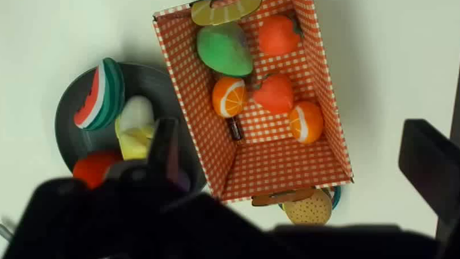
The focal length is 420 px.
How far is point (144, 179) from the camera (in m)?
0.11
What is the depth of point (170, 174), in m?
0.13
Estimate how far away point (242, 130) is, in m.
0.61
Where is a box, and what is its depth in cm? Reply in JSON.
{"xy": [259, 166], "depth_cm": 57.2}
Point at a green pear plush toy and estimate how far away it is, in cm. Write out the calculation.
Location: (224, 53)
Endpoints: (198, 55), (247, 47)
Apparent span = sqrt((247 - 198)^2 + (55 - 47)^2) = 50 px
Real span ≈ 6.3 cm
Depth = focal length * real span / apparent span = 420 * 6.3 / 50 = 52.9 cm
